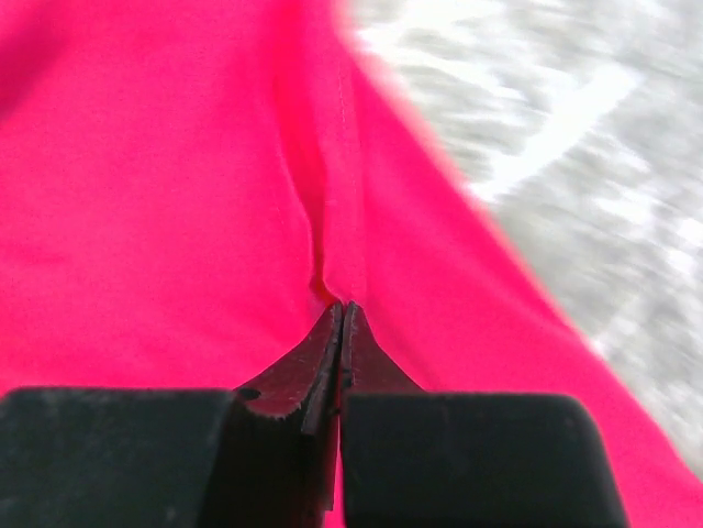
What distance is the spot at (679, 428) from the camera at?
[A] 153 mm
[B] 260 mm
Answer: [B] 260 mm
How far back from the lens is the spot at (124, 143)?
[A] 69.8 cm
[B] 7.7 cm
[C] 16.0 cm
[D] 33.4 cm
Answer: [C] 16.0 cm
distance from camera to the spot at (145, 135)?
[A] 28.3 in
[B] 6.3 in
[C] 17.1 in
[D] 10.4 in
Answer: [B] 6.3 in
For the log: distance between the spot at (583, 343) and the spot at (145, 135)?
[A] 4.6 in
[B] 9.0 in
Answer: [B] 9.0 in
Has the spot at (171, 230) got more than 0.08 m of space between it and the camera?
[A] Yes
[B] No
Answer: [A] Yes
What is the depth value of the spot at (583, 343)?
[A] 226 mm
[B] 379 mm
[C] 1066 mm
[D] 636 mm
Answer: [A] 226 mm
